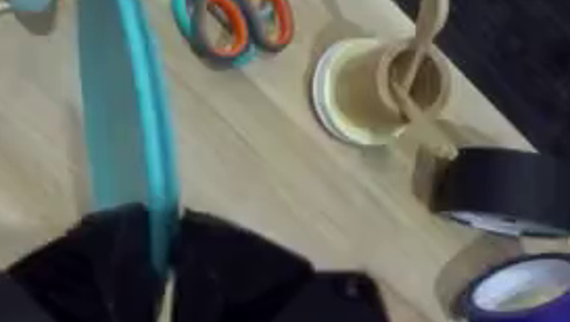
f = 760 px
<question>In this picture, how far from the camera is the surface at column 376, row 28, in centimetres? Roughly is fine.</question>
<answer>Depth: 62 centimetres.</answer>
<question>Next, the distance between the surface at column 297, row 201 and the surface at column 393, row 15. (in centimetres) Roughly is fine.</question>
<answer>Approximately 17 centimetres.</answer>
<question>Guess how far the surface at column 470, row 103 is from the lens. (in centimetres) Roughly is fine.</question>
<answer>Depth: 66 centimetres.</answer>
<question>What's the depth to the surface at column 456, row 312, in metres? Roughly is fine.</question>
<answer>The depth is 0.64 metres.</answer>
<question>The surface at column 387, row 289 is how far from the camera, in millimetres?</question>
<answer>Somewhere near 609 millimetres.</answer>
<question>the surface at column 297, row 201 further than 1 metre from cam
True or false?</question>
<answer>False.</answer>
